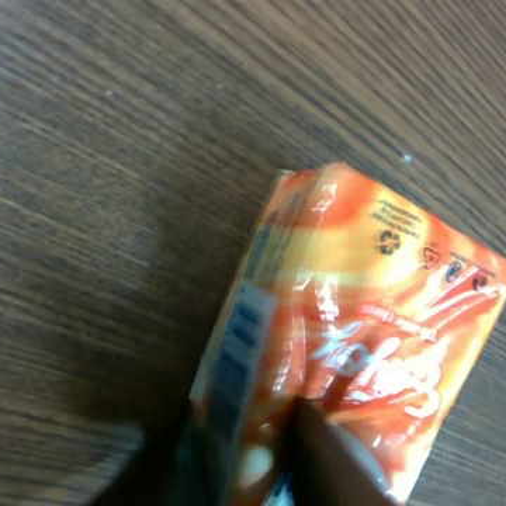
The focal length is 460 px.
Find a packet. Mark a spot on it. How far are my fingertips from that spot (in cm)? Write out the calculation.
Where the fingertips would meet: pixel (241, 420), depth ≈ 9.5 cm
Packet: pixel (367, 300), depth ≈ 8.3 cm
Ahead = object depth - fingertip depth = 8.3 - 9.5 = -1.2 cm
Right of the fingertips ≈ 2.3 cm
Down from the fingertips ≈ -2.6 cm
Straight-line distance = √(ahead² + right² + down²) = √((-1.2)² + 2.3² + (-2.6)²) = 3.7 cm
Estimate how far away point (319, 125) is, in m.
0.106
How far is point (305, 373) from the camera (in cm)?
8.1
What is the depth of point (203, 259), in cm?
9.8
